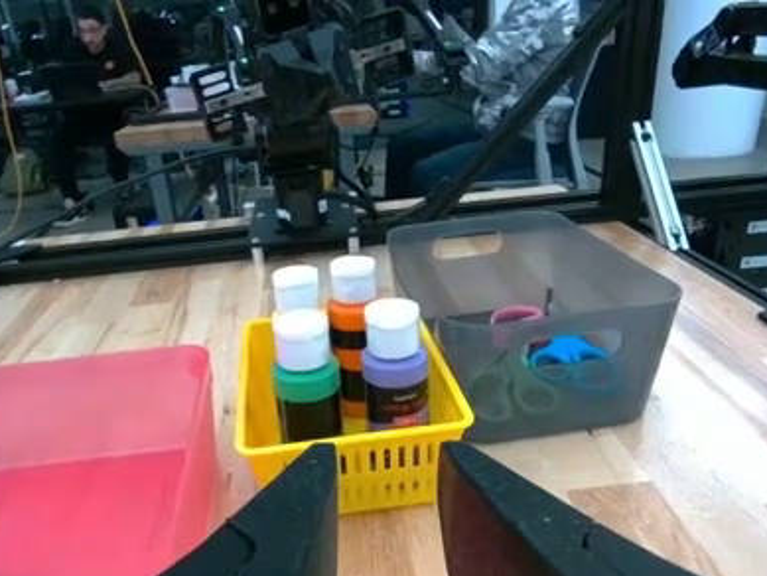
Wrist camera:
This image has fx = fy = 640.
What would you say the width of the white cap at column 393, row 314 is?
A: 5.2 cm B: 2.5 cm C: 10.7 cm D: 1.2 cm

B

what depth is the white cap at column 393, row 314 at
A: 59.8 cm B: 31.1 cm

B

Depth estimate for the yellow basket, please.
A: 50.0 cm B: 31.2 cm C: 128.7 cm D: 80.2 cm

B

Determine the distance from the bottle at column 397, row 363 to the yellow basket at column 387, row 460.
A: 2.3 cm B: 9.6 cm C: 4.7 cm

C

